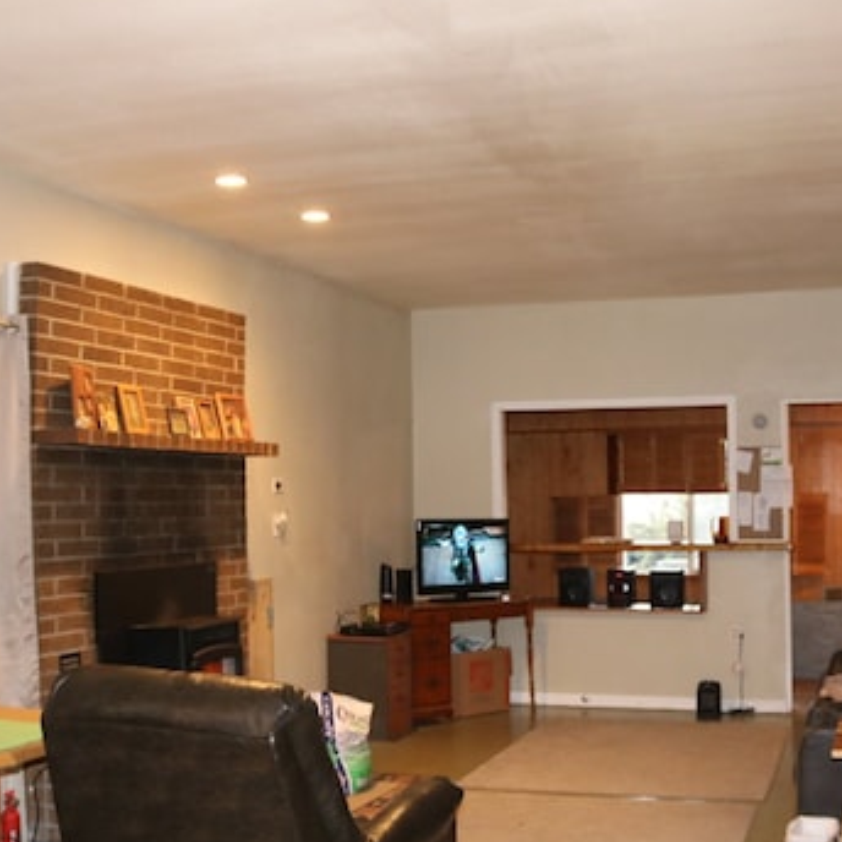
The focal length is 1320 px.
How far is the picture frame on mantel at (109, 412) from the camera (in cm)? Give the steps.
Endpoints: (104, 385), (110, 433)
Physical size ≈ 19.9 cm
Size in the image = √((110 - 104)² + (433 - 385)²) = 48 px
Depth = focal length · physical size / size in the image = 1320 · 19.9 / 48 = 547.2 cm
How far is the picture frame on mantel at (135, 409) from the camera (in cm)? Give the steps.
Endpoints: (127, 384), (136, 434)
Physical size ≈ 21.5 cm
Size in the image = √((136 - 127)² + (434 - 384)²) = 51 px
Depth = focal length · physical size / size in the image = 1320 · 21.5 / 51 = 556.5 cm
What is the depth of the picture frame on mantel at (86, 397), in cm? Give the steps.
Endpoints: (79, 364), (86, 430)
Physical size ≈ 26.6 cm
Size in the image = √((86 - 79)² + (430 - 364)²) = 66 px
Depth = focal length · physical size / size in the image = 1320 · 26.6 / 66 = 532.0 cm
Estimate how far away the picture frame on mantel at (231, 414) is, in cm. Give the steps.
Endpoints: (227, 394), (239, 442)
Physical size ≈ 23.8 cm
Size in the image = √((239 - 227)² + (442 - 394)²) = 49 px
Depth = focal length · physical size / size in the image = 1320 · 23.8 / 49 = 641.1 cm
